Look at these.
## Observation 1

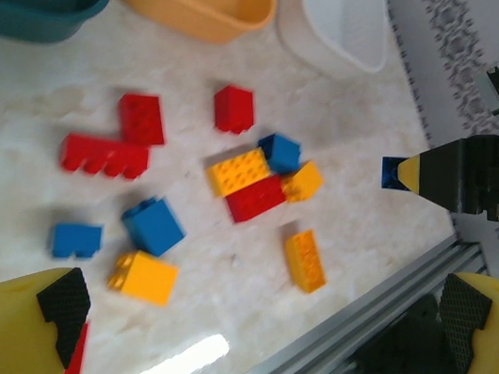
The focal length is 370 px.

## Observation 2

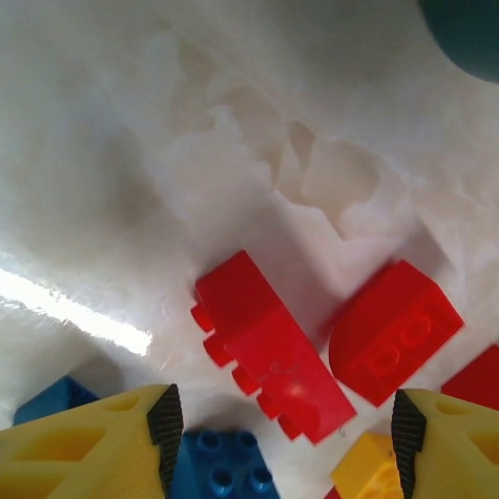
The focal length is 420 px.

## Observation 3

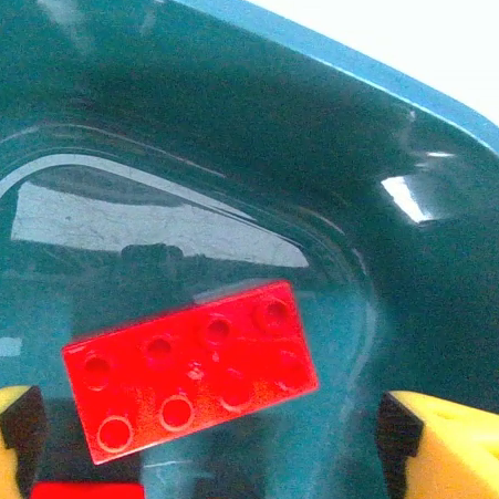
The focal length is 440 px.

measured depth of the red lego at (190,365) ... 4.5 inches
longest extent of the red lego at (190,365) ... 2.5 inches
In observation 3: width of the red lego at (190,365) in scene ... 1.2 inches
